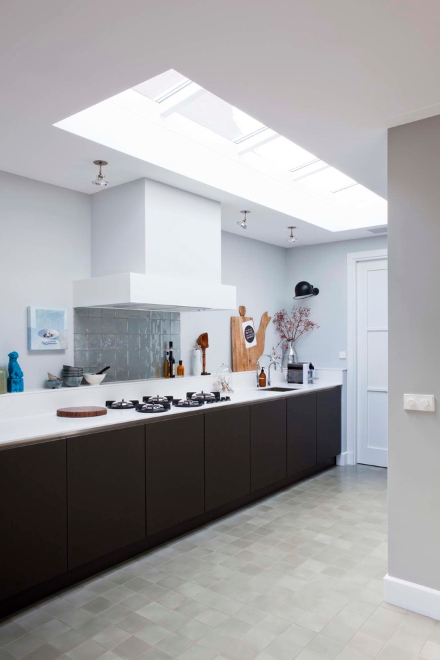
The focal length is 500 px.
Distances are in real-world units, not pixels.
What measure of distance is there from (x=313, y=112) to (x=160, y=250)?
5.01 feet

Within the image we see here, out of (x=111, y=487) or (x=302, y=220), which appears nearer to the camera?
(x=111, y=487)

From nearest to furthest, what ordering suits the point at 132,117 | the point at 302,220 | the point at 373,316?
the point at 132,117
the point at 302,220
the point at 373,316

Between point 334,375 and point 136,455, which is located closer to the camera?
point 136,455

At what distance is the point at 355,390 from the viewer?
548 cm

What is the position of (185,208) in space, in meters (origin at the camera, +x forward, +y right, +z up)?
(3.78, -0.26, 0.91)

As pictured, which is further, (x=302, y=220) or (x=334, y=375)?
(x=334, y=375)

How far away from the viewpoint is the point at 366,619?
7.95ft

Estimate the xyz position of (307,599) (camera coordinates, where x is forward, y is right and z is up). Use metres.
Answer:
(2.62, 0.46, -1.40)

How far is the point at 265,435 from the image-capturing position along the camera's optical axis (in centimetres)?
421

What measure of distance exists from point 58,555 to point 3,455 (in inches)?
25.0

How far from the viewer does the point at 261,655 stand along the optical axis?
2137 mm

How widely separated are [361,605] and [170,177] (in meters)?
2.80

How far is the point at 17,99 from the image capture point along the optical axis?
2320 mm

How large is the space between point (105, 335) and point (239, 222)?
1.55m

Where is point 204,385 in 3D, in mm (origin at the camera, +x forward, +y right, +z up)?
(4500, -140, -491)

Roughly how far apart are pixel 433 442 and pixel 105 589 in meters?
1.88

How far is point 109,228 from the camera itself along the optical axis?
371 cm

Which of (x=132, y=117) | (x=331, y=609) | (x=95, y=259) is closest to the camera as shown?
(x=331, y=609)

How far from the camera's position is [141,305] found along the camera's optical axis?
12.2 feet

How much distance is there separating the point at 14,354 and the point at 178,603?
5.87ft

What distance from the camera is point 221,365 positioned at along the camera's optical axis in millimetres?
4992

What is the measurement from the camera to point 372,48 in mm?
1933
